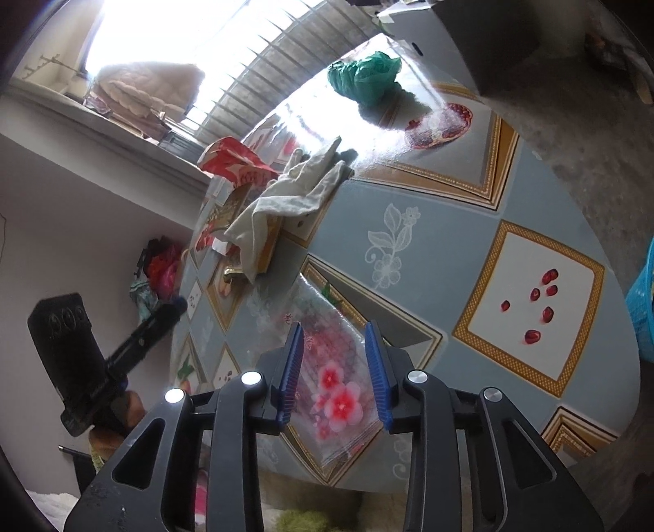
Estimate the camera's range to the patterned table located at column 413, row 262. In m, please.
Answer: 0.142 m.
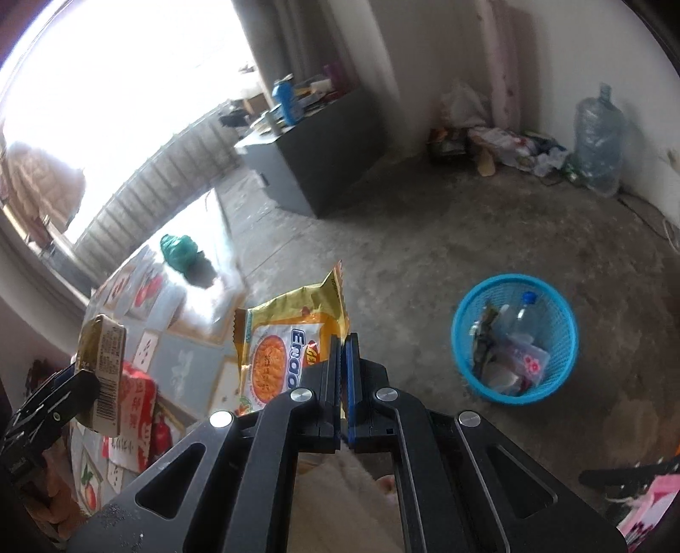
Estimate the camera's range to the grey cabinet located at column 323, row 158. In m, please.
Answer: 0.982 m.
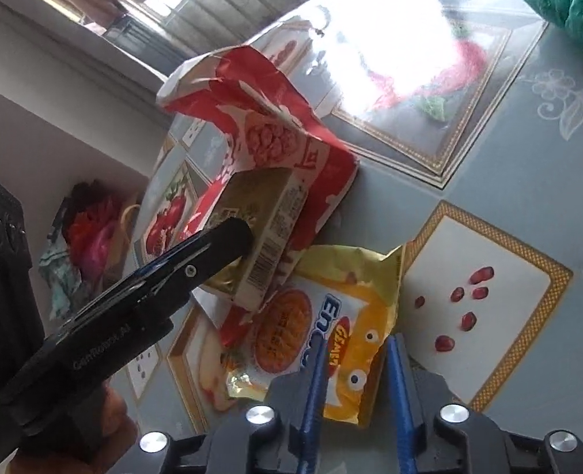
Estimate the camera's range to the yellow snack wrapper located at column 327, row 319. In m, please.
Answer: 0.147 m.
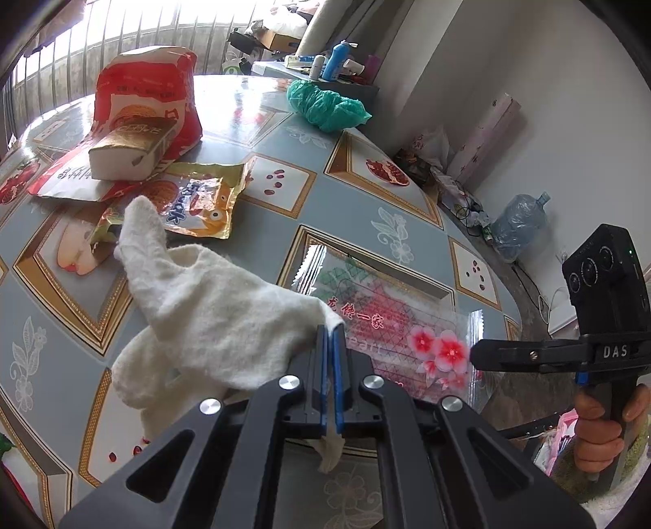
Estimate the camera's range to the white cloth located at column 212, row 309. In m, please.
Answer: 0.100 m.
